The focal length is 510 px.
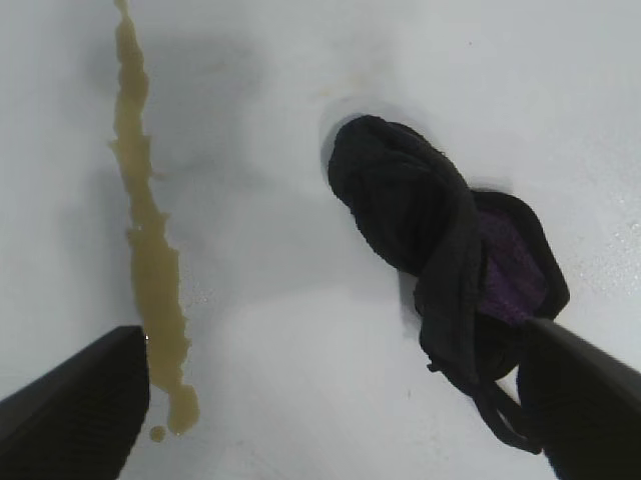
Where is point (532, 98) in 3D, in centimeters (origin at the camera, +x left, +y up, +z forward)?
(-9.1, 5.7, 22.6)

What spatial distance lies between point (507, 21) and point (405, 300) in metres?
0.133

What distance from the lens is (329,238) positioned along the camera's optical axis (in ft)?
0.804

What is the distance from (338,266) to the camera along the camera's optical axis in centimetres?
24.4

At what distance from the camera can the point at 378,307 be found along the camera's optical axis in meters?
0.239

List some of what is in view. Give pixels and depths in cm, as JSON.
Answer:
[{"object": "rag", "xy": [421, 219], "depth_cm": 20.5}, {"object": "stain", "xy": [150, 250], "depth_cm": 26.6}]

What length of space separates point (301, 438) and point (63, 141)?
0.198 meters

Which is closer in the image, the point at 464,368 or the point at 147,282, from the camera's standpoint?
the point at 464,368

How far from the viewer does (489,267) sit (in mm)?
206

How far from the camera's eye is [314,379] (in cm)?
24.5

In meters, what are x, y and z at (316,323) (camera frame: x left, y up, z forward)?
(0.003, -0.045, 0.245)

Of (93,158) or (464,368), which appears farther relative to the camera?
(93,158)

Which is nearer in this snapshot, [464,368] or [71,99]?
[464,368]

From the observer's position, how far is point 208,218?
0.259 m

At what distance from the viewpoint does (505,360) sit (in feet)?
0.692

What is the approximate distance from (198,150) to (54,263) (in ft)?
0.335

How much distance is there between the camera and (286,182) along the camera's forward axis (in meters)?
0.250

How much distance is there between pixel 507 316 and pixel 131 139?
0.202 meters
